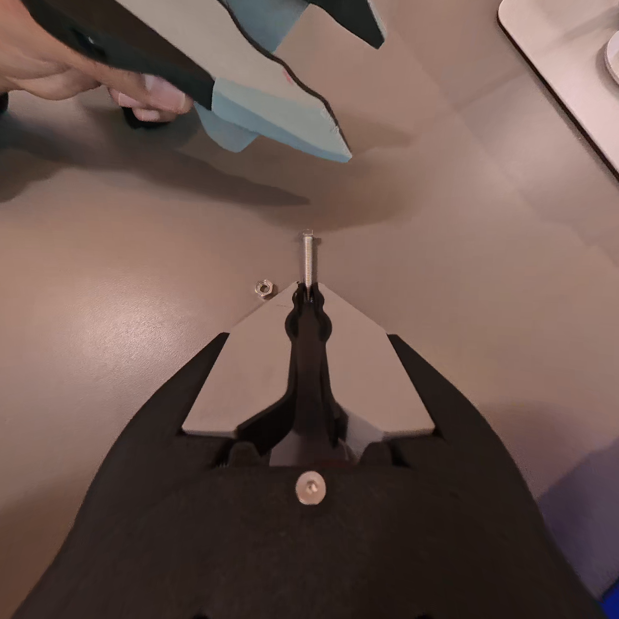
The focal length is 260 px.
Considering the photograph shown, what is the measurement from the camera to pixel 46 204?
0.166m

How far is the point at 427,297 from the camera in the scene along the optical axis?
15.6 cm

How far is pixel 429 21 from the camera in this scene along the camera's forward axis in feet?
0.703

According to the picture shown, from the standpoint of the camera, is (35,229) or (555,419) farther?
(35,229)

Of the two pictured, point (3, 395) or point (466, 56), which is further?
point (466, 56)

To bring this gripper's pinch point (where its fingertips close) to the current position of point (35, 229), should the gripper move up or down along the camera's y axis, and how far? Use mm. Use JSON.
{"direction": "up", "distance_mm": 36}

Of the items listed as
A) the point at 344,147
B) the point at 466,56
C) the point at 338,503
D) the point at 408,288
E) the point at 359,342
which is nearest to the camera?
the point at 338,503

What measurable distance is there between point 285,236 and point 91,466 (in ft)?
0.526

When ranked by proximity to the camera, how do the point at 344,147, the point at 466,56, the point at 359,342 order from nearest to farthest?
the point at 359,342 → the point at 344,147 → the point at 466,56

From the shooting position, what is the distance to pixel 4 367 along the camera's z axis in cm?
14.1

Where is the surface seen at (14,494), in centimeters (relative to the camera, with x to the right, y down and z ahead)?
(-14.3, 9.0, 12.6)

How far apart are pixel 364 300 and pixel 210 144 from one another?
0.496 feet

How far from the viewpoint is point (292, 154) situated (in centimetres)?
18.0

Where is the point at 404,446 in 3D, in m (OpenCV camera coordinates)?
(0.022, 0.032, 0.061)

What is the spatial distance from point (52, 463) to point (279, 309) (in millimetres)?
141

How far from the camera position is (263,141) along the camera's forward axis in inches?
7.15

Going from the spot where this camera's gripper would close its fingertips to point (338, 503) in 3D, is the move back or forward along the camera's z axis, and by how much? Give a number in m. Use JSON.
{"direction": "back", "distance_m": 0.105}

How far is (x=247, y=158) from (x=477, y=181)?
158mm

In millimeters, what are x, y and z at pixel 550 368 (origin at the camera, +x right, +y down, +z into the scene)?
(136, 33, 146)

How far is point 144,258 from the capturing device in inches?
6.24

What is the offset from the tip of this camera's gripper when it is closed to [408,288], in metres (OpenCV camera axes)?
(0.060, 0.002, 0.004)

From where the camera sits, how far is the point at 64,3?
75mm

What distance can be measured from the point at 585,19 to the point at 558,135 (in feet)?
0.406

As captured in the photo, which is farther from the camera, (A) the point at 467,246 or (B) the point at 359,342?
(A) the point at 467,246

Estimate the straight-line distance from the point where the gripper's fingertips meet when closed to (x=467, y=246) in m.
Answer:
0.105

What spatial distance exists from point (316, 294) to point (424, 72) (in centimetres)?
20.9

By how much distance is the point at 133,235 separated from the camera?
16.2 centimetres
